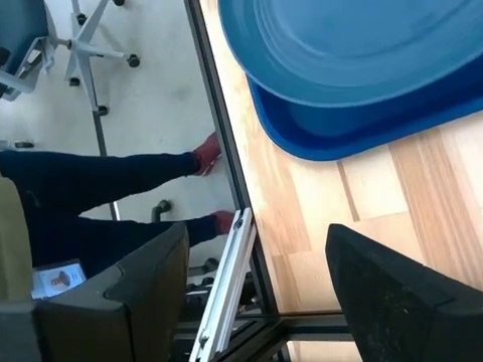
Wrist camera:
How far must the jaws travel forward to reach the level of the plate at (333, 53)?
About 20.8 cm
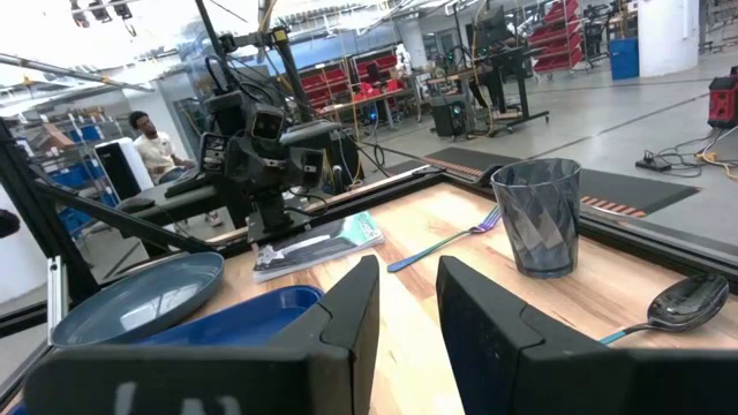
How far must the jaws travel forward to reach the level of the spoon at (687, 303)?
About 16.3 cm
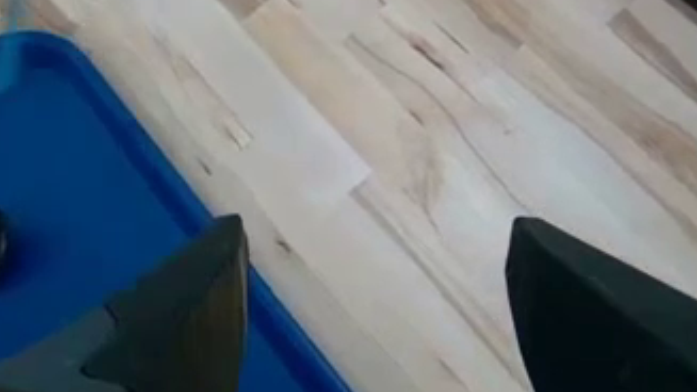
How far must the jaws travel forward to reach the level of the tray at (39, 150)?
About 35.9 cm
